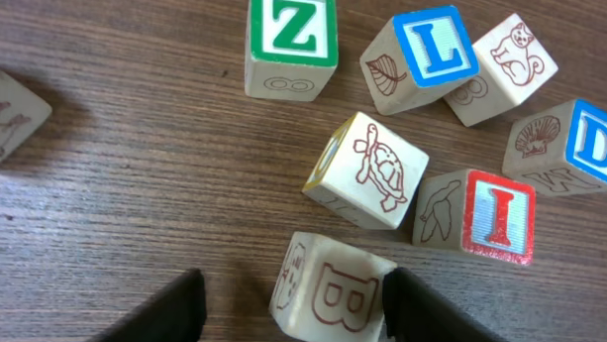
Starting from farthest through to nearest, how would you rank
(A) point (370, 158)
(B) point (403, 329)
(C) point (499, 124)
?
(C) point (499, 124) > (A) point (370, 158) > (B) point (403, 329)

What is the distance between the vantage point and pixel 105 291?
111 mm

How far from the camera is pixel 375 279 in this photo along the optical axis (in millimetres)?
101

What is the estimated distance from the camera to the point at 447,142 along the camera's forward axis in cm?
15.1

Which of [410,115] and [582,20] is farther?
[582,20]

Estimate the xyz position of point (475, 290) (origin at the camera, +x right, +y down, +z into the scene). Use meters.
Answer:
(0.076, 0.053, 0.141)

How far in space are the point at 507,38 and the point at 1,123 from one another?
0.609 ft

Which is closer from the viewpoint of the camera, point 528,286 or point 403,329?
point 403,329

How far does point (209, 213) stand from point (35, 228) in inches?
2.33

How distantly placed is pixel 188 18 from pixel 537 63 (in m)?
0.145

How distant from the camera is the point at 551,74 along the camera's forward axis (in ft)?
0.425

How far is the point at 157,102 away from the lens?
0.126 metres

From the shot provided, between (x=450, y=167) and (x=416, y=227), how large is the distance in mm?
34

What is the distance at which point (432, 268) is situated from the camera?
0.138 meters

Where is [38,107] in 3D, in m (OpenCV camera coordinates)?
(-0.093, -0.022, 0.111)

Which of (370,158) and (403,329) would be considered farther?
(370,158)

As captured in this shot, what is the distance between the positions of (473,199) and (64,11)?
17.1cm

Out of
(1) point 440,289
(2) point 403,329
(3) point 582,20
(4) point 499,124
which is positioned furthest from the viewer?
(3) point 582,20

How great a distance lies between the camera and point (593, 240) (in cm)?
15.9

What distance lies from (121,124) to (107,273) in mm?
55

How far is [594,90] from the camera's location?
0.178 m

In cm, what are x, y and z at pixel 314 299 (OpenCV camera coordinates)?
(0.3, 3.9, 9.6)

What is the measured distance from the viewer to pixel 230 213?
0.125 meters
